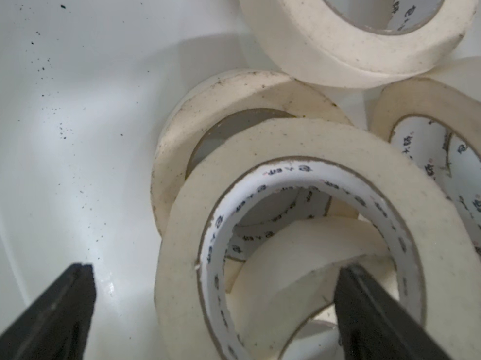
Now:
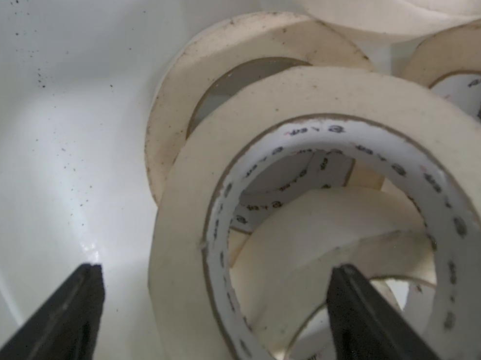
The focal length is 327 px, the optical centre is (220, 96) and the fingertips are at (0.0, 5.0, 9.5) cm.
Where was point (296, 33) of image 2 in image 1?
[273, 88]
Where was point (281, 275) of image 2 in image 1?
[268, 296]
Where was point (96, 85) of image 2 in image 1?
[108, 134]
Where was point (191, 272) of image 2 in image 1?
[187, 288]
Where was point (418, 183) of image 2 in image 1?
[374, 211]
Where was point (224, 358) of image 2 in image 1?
[212, 356]
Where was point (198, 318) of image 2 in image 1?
[193, 325]
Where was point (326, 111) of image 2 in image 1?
[293, 154]
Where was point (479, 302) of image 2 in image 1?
[415, 304]
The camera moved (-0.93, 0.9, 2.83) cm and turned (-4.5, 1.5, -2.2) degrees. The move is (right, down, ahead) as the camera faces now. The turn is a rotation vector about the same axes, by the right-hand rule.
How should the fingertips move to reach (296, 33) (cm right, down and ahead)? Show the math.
Same point in image 1: (273, 88)
Lens distortion: small
Corrected for the turn = (273, 88) rotated by (4.5, -1.5, 2.2) degrees = (265, 64)
Disparity in x = 265 − 296 = -31 px
Pixels from centre = 265 − 220 = 45 px
Depth = (focal length × move right − pixels from centre × move ahead) / disparity = (327 × (-0.93) − 45 × 2.83) / (-31) = (-304.11 − 127.35) / (-31) = -431.46 / (-31) = 13.9 cm
Right of the camera ≈ 3.2 cm
Down from the camera ≈ -2.5 cm
Offset = (right, down, depth) − fingertips = (3.2, -2.5, 13.9) − (0.0, 5.0, 9.5) = (3.2, -7.5, 4.4) cm
If I closed now, would that point be between the fingertips? no
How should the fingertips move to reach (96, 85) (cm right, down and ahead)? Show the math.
Same point in image 1: (108, 134)
Lens distortion: small, but non-square pixels can throw off triangulation
Depth ≈ 16.8 cm
Right of the camera = (x − centre x) × depth / focal length = (96 − 220) × 16.8 / 327 = -6.4 cm
Down from the camera = (y − centre y) × depth / focal length = (85 − 96) × 16.8 / 327 = -0.6 cm
Offset = (right, down, depth) − fingertips = (-6.4, -0.6, 16.8) − (0.0, 5.0, 9.5) = (-6.4, -5.6, 7.3) cm
If I closed now, would that point be between the fingertips? no
